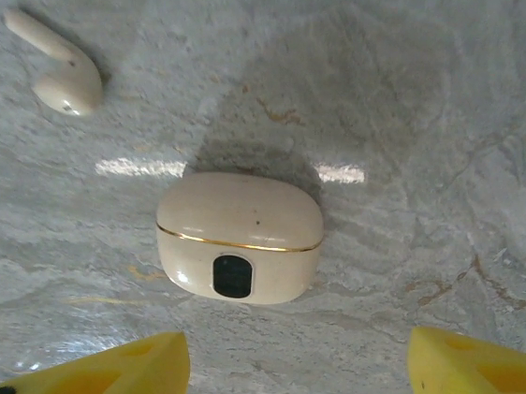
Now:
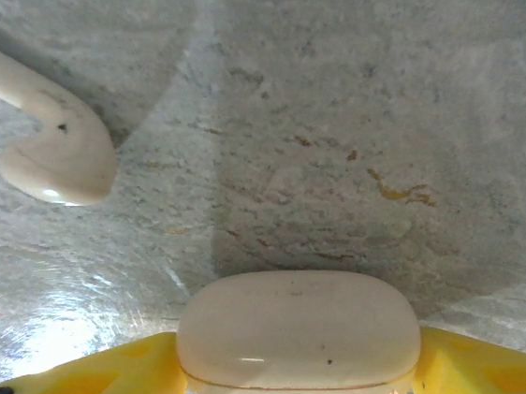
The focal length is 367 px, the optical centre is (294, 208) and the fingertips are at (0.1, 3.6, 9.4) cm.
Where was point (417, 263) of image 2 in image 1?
[305, 174]
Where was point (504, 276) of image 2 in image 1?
[369, 186]
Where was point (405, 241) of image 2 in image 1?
[292, 155]
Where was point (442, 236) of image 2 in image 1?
[316, 151]
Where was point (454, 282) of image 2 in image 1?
[335, 192]
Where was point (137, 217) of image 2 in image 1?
[116, 137]
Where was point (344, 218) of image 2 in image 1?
[248, 136]
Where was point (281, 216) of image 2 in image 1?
[207, 135]
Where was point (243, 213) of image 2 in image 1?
[183, 133]
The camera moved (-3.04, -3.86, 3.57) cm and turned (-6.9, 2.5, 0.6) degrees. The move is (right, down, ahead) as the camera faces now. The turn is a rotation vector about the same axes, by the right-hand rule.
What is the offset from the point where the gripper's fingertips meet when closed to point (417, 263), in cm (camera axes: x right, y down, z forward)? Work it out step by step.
Same point in image 1: (305, 174)
Lens distortion: small
Corrected for the turn = (305, 174) rotated by (6.9, -2.5, -0.6) degrees = (288, 129)
Parallax in y = 129 − 263 = -134 px
Pixels from centre = 129 − 208 = -79 px
Depth = (focal length × move down − pixels from centre × move ahead) / parallax = (367 × (-3.86) − (-79) × 3.57) / (-134) = (-1416.62 − (-282.03)) / (-134) = -1134.59 / (-134) = 8.5 cm
Right of the camera = (x − centre x) × depth / focal length = (417 − 294) × 8.5 / 367 = 2.8 cm
Down from the camera = (y − centre y) × depth / focal length = (263 − 208) × 8.5 / 367 = 1.3 cm
Offset = (right, down, depth) − fingertips = (2.8, 1.3, 8.5) − (0.1, 3.6, 9.4) = (2.7, -2.3, -0.9) cm
Between the fingers? no
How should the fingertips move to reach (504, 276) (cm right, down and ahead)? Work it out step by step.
Same point in image 1: (369, 186)
Lens distortion: small
Corrected for the turn = (369, 186) rotated by (6.9, -2.5, -0.6) degrees = (353, 141)
Parallax in x = 353 − 504 = -151 px
Pixels from centre = 353 − 294 = 59 px
Depth = (focal length × move right − pixels from centre × move ahead) / parallax = (367 × (-3.04) − 59 × 3.57) / (-151) = (-1115.68 − 210.63) / (-151) = -1326.31 / (-151) = 8.8 cm
Right of the camera = (x − centre x) × depth / focal length = (504 − 294) × 8.8 / 367 = 5.0 cm
Down from the camera = (y − centre y) × depth / focal length = (276 − 208) × 8.8 / 367 = 1.6 cm
Offset = (right, down, depth) − fingertips = (5.0, 1.6, 8.8) − (0.1, 3.6, 9.4) = (4.9, -2.0, -0.6) cm
Between the fingers? no
